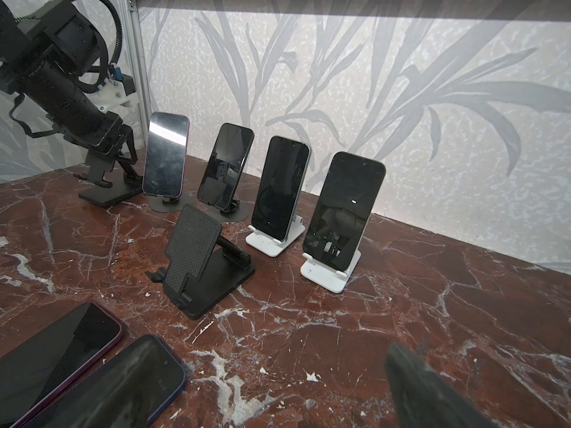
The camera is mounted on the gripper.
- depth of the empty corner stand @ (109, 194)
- 468 mm
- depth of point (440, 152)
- 510 mm
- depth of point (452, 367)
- 282 mm
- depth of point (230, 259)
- 364 mm
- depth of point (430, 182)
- 536 mm
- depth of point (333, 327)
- 301 mm
